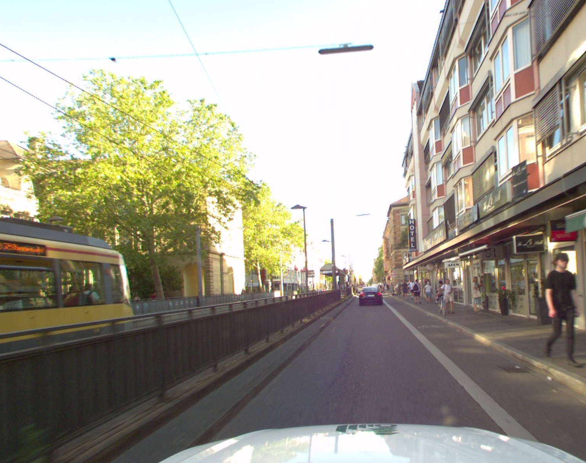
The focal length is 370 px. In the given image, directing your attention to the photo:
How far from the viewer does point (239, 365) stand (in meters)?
6.07

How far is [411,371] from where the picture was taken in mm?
5981

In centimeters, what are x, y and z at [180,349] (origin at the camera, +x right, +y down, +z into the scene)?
(-131, 140, 464)

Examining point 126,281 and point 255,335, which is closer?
point 255,335

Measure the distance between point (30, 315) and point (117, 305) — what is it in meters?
3.18

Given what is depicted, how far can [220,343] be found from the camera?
5841 mm

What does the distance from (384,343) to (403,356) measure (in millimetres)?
2066

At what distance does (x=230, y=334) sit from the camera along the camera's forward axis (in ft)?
20.2

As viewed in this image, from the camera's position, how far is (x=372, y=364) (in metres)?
6.86

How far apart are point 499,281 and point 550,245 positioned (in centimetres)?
477

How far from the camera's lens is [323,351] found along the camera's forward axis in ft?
28.0

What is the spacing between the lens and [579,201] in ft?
24.3

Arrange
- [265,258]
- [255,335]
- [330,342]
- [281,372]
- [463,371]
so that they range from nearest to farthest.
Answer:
[463,371] < [281,372] < [255,335] < [330,342] < [265,258]

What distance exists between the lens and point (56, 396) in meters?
2.93

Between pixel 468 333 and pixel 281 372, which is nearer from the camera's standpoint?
pixel 281 372

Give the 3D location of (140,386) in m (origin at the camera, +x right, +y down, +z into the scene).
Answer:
(-1.46, 1.51, 3.83)

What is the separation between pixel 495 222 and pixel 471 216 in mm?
3022

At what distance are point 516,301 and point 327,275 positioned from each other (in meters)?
22.7

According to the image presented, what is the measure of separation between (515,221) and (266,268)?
57.1m

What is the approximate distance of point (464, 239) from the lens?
15930mm

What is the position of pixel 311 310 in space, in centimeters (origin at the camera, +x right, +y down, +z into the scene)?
(75, 305, 1440)

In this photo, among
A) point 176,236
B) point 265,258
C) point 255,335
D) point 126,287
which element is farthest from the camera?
point 265,258
